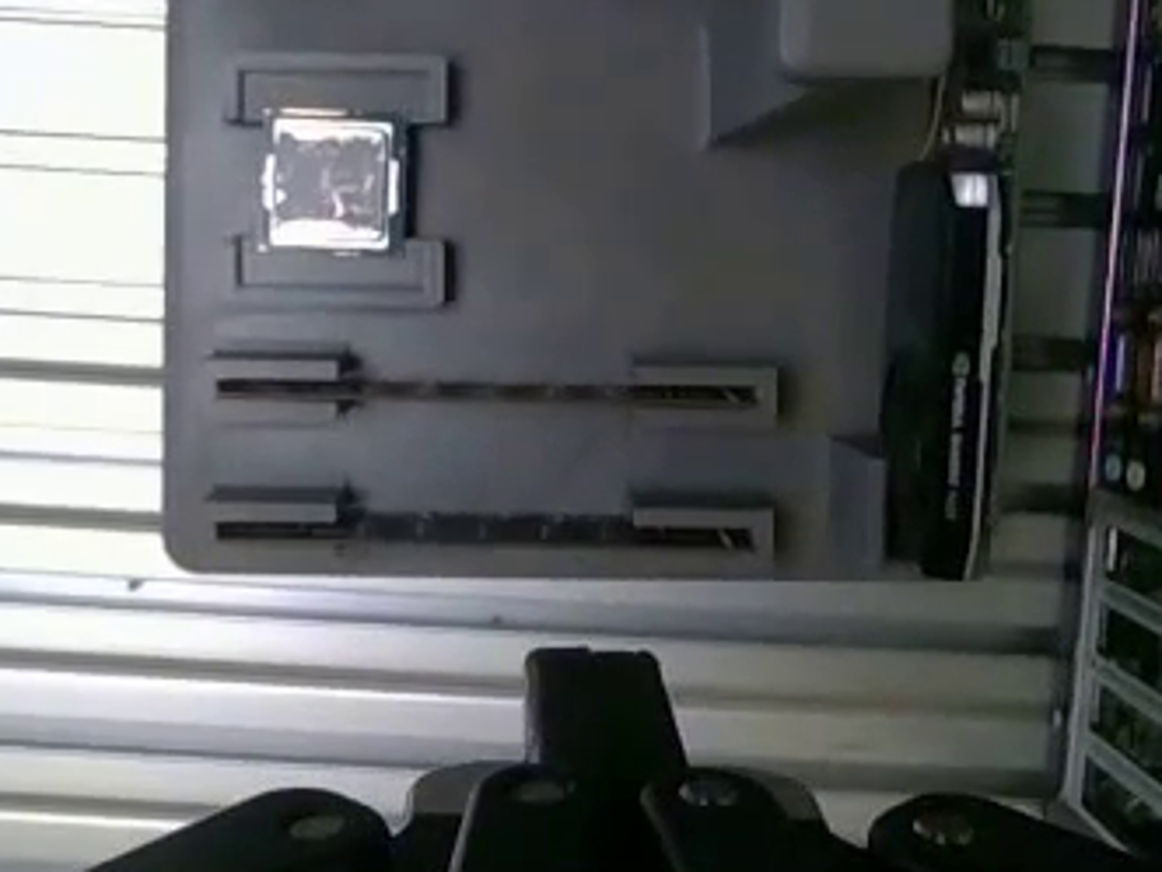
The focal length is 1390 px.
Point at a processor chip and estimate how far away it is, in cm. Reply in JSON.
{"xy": [334, 162], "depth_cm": 35.3}
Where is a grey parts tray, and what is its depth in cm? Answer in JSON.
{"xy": [530, 229], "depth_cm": 36.5}
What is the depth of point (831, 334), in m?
0.367
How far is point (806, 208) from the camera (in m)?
0.366
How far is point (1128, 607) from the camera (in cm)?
34.0
